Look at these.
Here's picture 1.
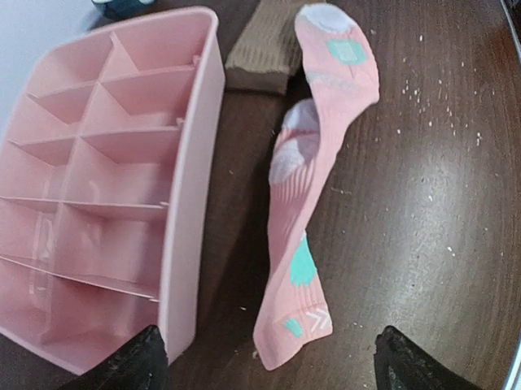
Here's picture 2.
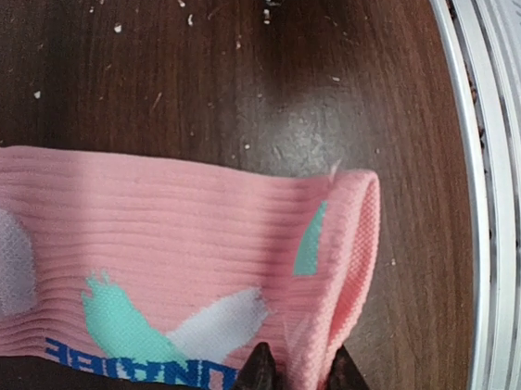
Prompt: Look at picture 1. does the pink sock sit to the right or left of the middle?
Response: Right.

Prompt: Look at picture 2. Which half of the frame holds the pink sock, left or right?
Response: Left.

